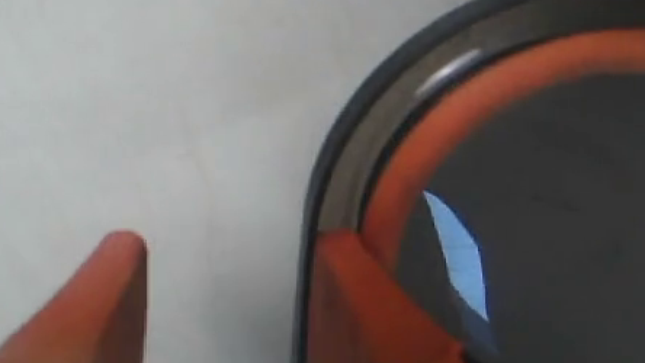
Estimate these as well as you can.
[request] How far does the hand have to reach forward to get level with the lid at column 587, row 212? No need to be exact. Reply in plain English.
[reply] Looking down the gripper's axis, the fingertips are behind the lid at column 587, row 212 by 3 cm.
[request] distance left right from fingers to the lid at column 587, row 212? No need to be exact. Reply in plain English.
[reply] To be in line with the lid at column 587, row 212, the fingertips should slide 8 cm right.
